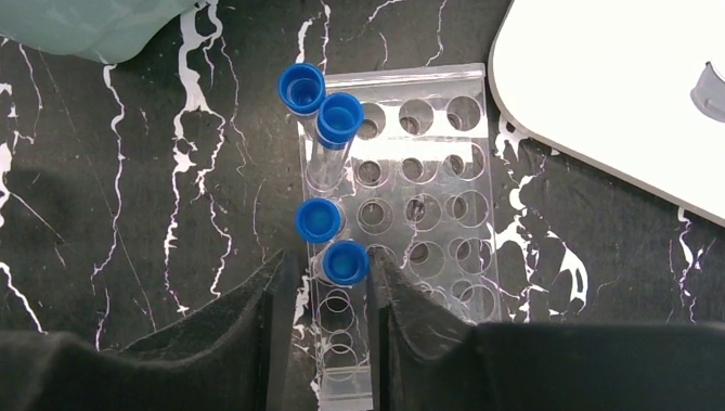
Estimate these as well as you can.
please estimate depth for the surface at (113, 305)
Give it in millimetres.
The depth is 216mm.
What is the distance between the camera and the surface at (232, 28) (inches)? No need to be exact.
9in or so.
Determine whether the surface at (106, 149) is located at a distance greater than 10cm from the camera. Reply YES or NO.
YES
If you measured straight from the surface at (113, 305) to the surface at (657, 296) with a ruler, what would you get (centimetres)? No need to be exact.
~26cm
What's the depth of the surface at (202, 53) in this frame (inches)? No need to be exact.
The depth is 9in.
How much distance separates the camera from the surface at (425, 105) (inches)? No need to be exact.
Maybe 8in.
